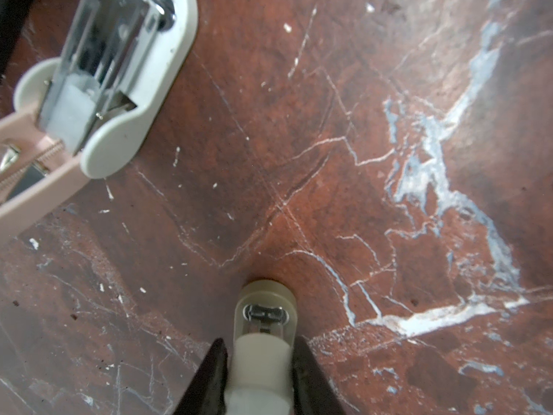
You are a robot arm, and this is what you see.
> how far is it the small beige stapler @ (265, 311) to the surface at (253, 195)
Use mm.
~44 millimeters
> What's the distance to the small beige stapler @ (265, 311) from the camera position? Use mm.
~100 millimeters
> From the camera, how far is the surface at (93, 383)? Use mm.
~163 millimeters
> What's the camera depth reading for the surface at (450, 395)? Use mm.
~119 millimeters
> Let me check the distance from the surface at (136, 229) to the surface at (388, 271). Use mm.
~111 millimeters
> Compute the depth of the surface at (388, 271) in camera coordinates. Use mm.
~101 millimeters
